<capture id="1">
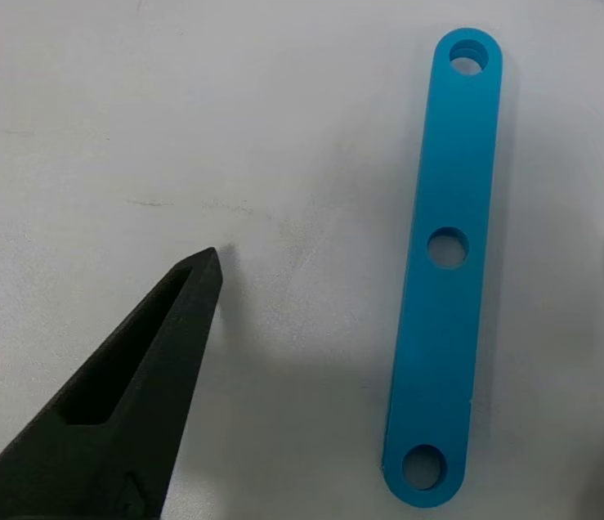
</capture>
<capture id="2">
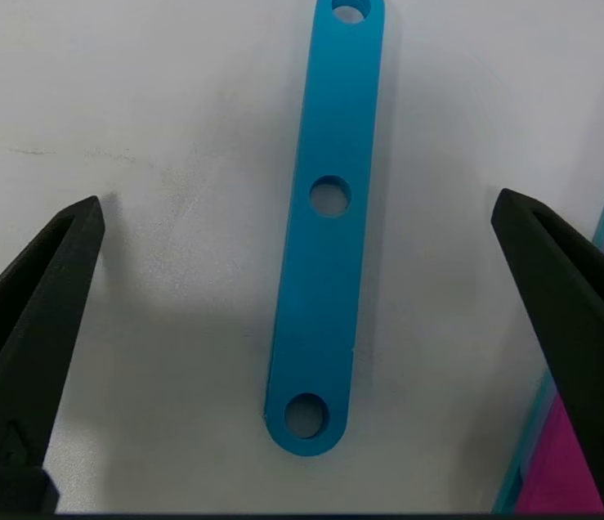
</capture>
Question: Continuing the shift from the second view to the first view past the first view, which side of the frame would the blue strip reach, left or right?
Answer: Right.

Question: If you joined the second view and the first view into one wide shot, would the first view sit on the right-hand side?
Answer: No.

